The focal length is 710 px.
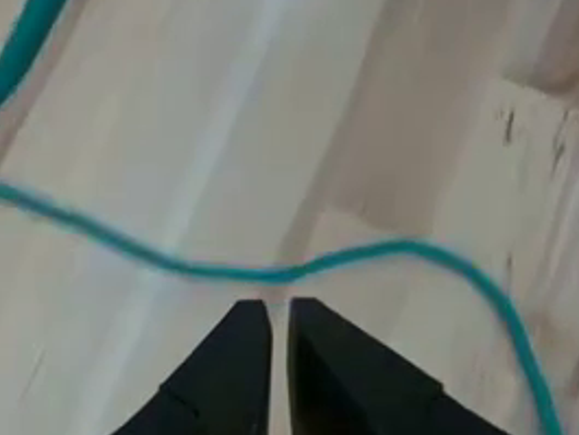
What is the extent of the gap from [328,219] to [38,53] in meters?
0.13

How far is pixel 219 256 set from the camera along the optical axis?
10.54 inches

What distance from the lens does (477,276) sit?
0.941 feet

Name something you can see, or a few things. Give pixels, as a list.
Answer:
- cord (151, 254)

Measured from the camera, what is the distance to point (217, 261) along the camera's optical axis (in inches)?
10.51

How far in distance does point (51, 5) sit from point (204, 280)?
12.7 centimetres

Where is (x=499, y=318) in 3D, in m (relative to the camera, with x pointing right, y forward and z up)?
(0.080, 0.285, -0.039)

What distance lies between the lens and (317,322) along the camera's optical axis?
3.77 inches

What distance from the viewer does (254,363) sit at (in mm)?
81

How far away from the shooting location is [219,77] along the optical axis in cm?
28.3

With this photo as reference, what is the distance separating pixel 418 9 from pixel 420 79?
32 millimetres

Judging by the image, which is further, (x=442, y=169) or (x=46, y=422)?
(x=442, y=169)

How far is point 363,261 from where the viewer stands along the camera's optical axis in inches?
10.97

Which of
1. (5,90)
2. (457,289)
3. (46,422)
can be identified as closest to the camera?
(46,422)

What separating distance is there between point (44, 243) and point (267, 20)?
0.13 meters

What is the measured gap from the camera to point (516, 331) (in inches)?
11.22

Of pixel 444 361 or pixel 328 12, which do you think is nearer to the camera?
pixel 444 361

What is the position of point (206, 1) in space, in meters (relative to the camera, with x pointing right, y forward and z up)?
(-0.035, 0.289, 0.089)
